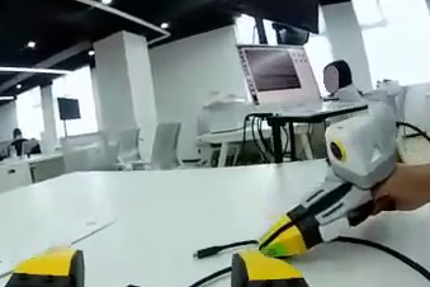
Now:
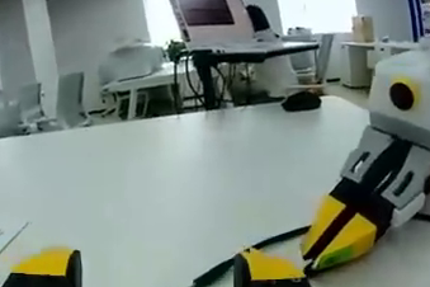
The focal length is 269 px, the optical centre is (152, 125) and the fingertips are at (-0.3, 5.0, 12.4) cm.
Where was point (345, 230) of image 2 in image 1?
[280, 236]
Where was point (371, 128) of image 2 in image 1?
[332, 174]
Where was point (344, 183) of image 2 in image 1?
[298, 208]
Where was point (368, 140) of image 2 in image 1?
[327, 181]
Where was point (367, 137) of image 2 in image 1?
[327, 180]
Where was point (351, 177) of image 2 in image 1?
[304, 204]
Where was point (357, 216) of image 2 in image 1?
[292, 227]
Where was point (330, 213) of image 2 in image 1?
[278, 225]
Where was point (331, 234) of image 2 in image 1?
[272, 238]
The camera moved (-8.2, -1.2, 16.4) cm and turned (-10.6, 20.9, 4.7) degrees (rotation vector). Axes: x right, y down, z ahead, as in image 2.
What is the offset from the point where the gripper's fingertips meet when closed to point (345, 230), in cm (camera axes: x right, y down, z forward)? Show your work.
Match in image 1: (280, 236)
Lens distortion: too large to triangulate
Depth by eye ≈ 13.7 cm
Right of the camera ≈ 13.2 cm
Down from the camera ≈ 7.2 cm
Offset = (right, down, depth) - fingertips = (13.2, 7.2, 13.7) - (-0.3, 5.0, 12.4) = (13.5, 2.2, 1.3) cm
Would the fingertips close on that exact spot? no
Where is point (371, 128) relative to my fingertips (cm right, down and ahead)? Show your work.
Match in image 1: (332, 174)
Lens distortion: too large to triangulate
Depth by eye ≈ 18.3 cm
Right of the camera ≈ 19.8 cm
Down from the camera ≈ 0.3 cm
Offset = (right, down, depth) - fingertips = (19.8, 0.3, 18.3) - (-0.3, 5.0, 12.4) = (20.1, -4.7, 5.9) cm
Would the fingertips close on that exact spot? no
